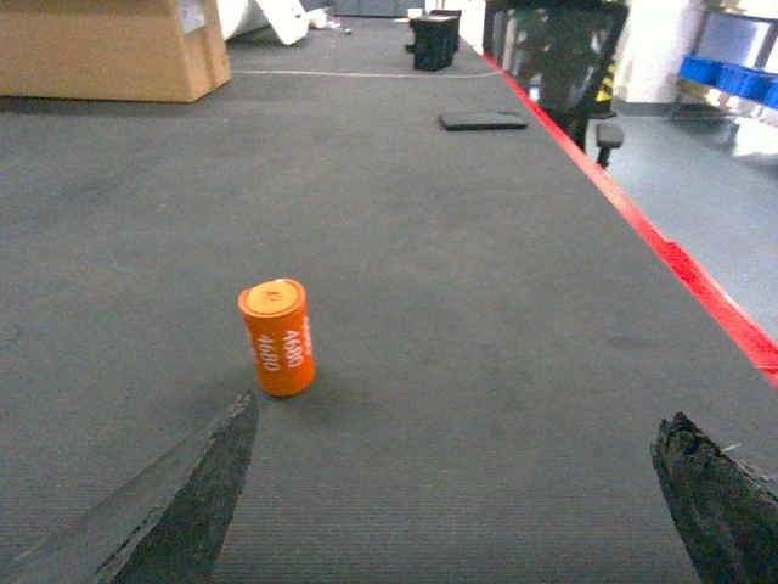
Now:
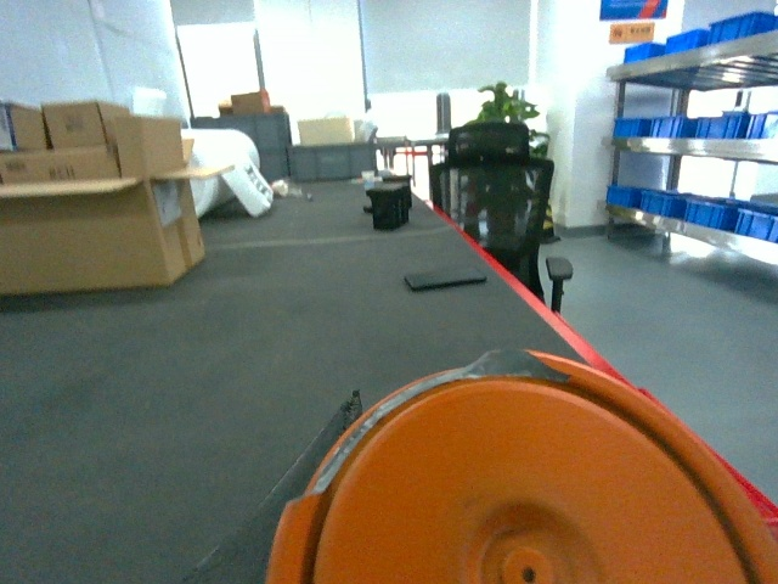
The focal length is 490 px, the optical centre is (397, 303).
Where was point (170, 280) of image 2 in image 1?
[193, 97]
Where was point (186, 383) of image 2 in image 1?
[203, 190]
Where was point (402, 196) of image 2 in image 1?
[449, 35]
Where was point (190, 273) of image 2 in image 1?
[214, 91]
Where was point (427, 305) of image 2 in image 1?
[460, 144]
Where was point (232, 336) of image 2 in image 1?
[253, 153]
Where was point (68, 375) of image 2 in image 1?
[87, 172]
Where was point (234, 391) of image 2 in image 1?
[250, 201]
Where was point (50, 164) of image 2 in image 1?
out of view
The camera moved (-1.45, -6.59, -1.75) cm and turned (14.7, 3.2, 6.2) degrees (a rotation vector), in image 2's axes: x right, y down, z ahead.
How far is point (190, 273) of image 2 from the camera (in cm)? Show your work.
Match in image 1: (214, 91)
Lens distortion: small
Without the rotation = (214, 91) rotated by (-14.7, -3.2, -6.2) degrees = (181, 246)
Shift in y = 246 - 273 = -27 px
Pixels from centre = 246 - 303 = -57 px
Depth = (focal length * move down - pixels from centre * move ahead) / shift = (490 * (-6.59) - (-57) * (-1.75)) / (-27) = (-3229.1 - 99.75) / (-27) = -3328.85 / (-27) = 123.3 cm
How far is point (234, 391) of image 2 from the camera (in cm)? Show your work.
Match in image 1: (250, 201)
Lens distortion: small
Without the rotation = (250, 201) rotated by (-14.7, -3.2, -6.2) degrees = (219, 345)
Shift in y = 345 - 391 = -46 px
Pixels from centre = 345 - 303 = 42 px
Depth = (focal length * move down - pixels from centre * move ahead) / shift = (490 * (-6.59) - 42 * (-1.75)) / (-46) = (-3229.1 - (-73.5)) / (-46) = -3155.6 / (-46) = 68.6 cm
